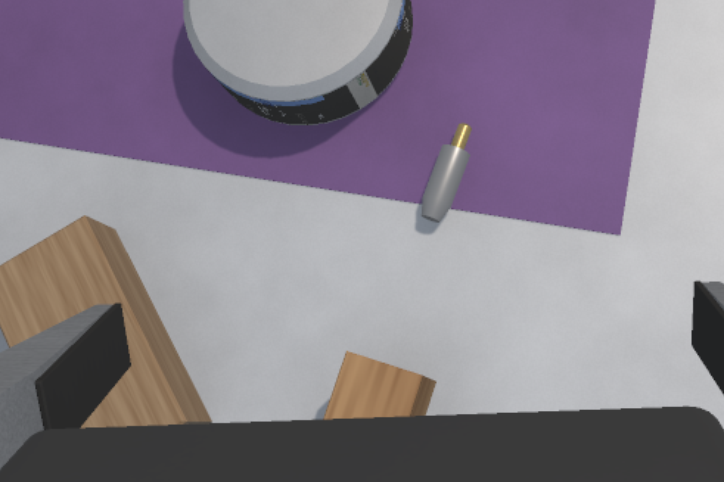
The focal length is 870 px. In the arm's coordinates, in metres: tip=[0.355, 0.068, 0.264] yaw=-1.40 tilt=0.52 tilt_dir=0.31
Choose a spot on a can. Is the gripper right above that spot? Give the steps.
Can: pixel (300, 9)
Spot straight below the gripper: (476, 377)
Offset right in the image ≈ -0.058 m
Offset up in the image ≈ 0.136 m
Image right, in the arm's axes = (cos(yaw), sin(yaw)) = (cos(-1.40), sin(-1.40)) = (0.170, -0.985)
Image up, in the arm's axes = (-sin(yaw), cos(yaw)) = (0.985, 0.170)
Move = offset right * image right + offset up * image up = -0.058 * (0.170, -0.985) + 0.136 * (0.985, 0.170) = (0.124, 0.080) m
New position = tip + move = (0.355, 0.068) + (0.124, 0.080) = (0.479, 0.148) m
Distance to move = sqrt(0.124^2 + 0.080^2) = 0.148 m
Lined up (within 0.02 m)? 0.148 >= 0.02, so no
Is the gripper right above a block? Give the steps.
Block: pixel (84, 282)
Spot straight below the gripper: (476, 377)
Offset right in the image ≈ -0.141 m
Offset up in the image ≈ 0.038 m
Image right, in the arm's axes = (cos(yaw), sin(yaw)) = (cos(-1.40), sin(-1.40)) = (0.170, -0.985)
Image up, in the arm's axes = (-sin(yaw), cos(yaw)) = (0.985, 0.170)
Move = offset right * image right + offset up * image up = -0.141 * (0.170, -0.985) + 0.038 * (0.985, 0.170) = (0.013, 0.145) m
New position = tip + move = (0.355, 0.068) + (0.013, 0.145) = (0.368, 0.213) m
Distance to move = sqrt(0.013^2 + 0.145^2) = 0.146 m
Lined up (within 0.02 m)? 0.146 >= 0.02, so no
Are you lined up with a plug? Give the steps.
Plug: pixel (446, 176)
Spot straight below the gripper: (476, 377)
Offset right in the image ≈ -0.008 m
Offset up in the image ≈ 0.076 m
Image right, in the arm's axes = (cos(yaw), sin(yaw)) = (cos(-1.40), sin(-1.40)) = (0.170, -0.985)
Image up, in the arm's axes = (-sin(yaw), cos(yaw)) = (0.985, 0.170)
Move = offset right * image right + offset up * image up = -0.008 * (0.170, -0.985) + 0.076 * (0.985, 0.170) = (0.073, 0.021) m
New position = tip + move = (0.355, 0.068) + (0.073, 0.021) = (0.428, 0.089) m
Distance to move = sqrt(0.073^2 + 0.021^2) = 0.076 m
Lined up (within 0.02 m)? 0.076 >= 0.02, so no
